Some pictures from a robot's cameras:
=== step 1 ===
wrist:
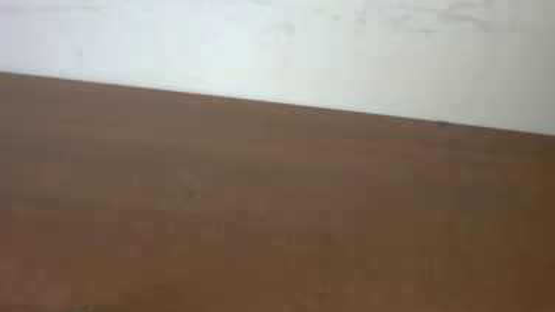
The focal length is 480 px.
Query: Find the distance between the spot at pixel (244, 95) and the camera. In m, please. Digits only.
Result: 0.635
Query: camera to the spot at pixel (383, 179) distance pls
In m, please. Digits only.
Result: 0.476
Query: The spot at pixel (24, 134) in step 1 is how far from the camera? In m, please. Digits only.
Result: 0.530
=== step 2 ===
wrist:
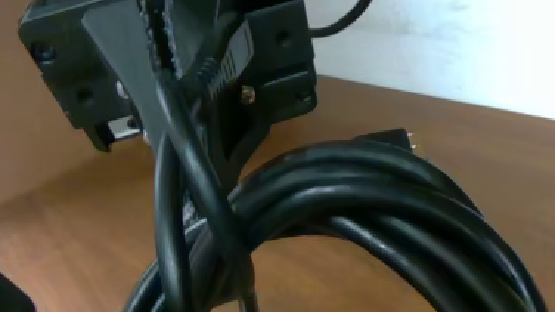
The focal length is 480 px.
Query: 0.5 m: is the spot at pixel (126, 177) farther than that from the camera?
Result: Yes.
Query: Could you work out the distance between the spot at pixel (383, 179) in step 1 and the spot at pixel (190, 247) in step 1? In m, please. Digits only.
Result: 0.204
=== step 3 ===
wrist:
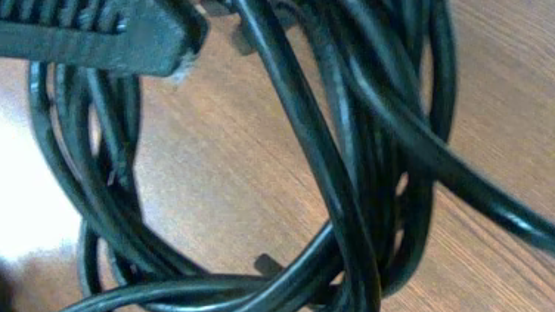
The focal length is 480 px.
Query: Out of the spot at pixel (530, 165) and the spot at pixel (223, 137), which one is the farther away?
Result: spot at pixel (223, 137)
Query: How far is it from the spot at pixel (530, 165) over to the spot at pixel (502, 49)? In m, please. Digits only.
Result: 0.125
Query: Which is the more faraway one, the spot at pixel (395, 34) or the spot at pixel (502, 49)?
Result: spot at pixel (502, 49)
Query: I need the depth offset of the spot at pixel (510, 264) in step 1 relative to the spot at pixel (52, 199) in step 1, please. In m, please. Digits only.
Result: -0.060
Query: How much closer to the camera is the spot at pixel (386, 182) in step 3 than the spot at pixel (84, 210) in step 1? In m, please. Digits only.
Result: 0.308
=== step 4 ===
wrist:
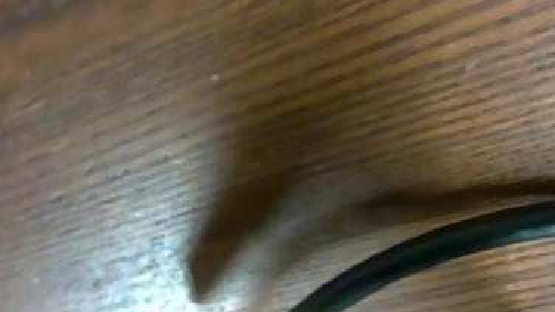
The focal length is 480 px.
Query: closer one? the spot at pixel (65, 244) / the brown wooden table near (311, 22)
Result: brown wooden table near (311, 22)
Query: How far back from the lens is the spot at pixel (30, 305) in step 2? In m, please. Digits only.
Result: 0.431
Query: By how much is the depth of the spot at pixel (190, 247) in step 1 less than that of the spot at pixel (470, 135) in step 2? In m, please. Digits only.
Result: 0.369
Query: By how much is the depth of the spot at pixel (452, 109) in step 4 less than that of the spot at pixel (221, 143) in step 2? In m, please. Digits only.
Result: 0.092
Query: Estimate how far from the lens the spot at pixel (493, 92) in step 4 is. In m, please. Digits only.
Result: 0.069
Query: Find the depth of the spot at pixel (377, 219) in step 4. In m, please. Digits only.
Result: 0.084
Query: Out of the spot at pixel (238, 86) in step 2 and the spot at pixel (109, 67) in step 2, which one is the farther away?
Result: spot at pixel (238, 86) in step 2
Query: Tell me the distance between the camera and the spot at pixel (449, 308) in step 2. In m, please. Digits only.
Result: 0.082
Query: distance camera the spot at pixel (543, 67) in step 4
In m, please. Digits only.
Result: 0.066
